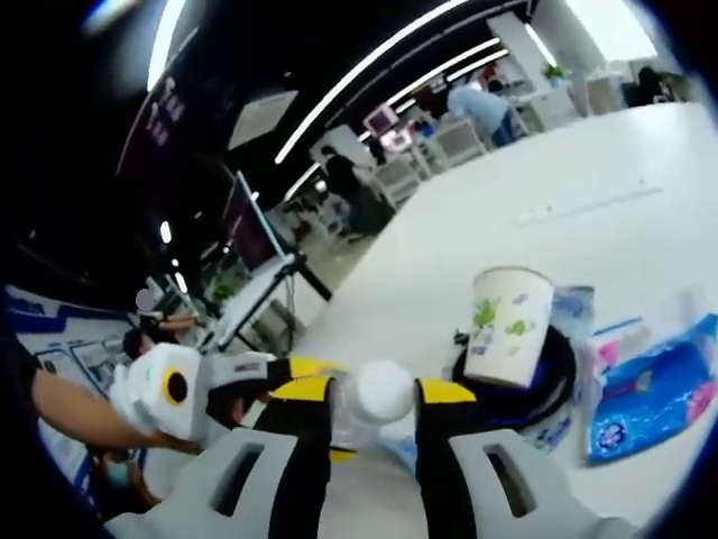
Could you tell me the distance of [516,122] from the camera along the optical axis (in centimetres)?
187.5

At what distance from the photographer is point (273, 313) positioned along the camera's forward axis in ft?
5.94

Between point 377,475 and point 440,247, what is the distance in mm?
388

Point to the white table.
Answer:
(583, 191)

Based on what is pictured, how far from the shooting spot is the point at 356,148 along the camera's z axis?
178.33 inches

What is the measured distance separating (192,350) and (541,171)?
0.66 m

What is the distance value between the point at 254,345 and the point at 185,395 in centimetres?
146.7

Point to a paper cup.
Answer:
[507,323]

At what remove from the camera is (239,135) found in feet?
8.04

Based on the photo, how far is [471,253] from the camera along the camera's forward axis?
0.36 m

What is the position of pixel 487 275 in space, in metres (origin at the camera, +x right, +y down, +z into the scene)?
(0.090, 0.002, 0.168)

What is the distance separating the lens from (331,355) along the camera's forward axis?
0.39 metres

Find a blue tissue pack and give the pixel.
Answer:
(651,393)

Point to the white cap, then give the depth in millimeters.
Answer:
[377,391], 102 millimeters

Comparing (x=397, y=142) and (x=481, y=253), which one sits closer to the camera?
(x=481, y=253)

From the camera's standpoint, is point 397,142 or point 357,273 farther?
point 397,142

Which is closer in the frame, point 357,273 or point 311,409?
point 311,409

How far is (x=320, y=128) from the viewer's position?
171.95 inches

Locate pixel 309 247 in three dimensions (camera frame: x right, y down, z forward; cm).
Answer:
(-114.4, -47.3, 430.8)

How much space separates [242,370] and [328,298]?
1.904ft

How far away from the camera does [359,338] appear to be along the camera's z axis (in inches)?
14.89
